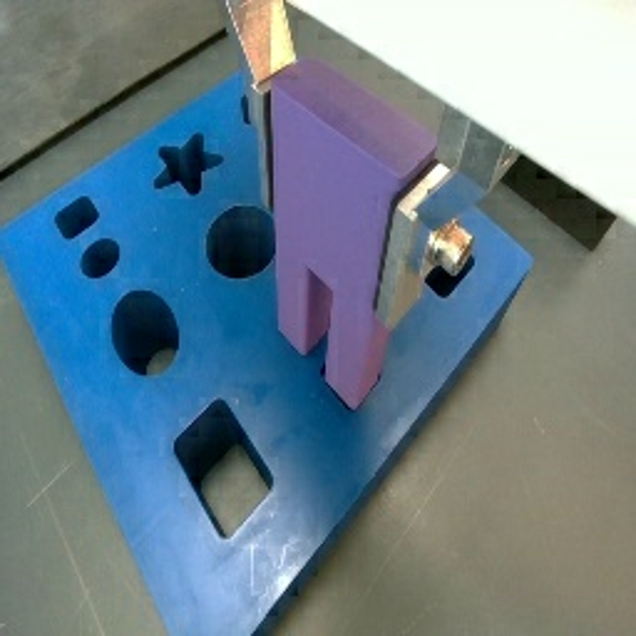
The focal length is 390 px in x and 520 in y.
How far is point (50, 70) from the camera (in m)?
0.331
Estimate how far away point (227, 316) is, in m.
0.208
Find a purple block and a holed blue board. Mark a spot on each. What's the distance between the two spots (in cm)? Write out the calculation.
Purple block: pixel (344, 155), depth ≈ 12.2 cm
Holed blue board: pixel (324, 458), depth ≈ 17.8 cm
Offset across the image ≈ 8.6 cm
Depth offset = 17.8 - 12.2 = 5.6 cm
Straight-line distance = √(offset across the image² + depth offset²) = √(8.6² + 5.6²) = 10.3 cm
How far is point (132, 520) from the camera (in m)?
0.167
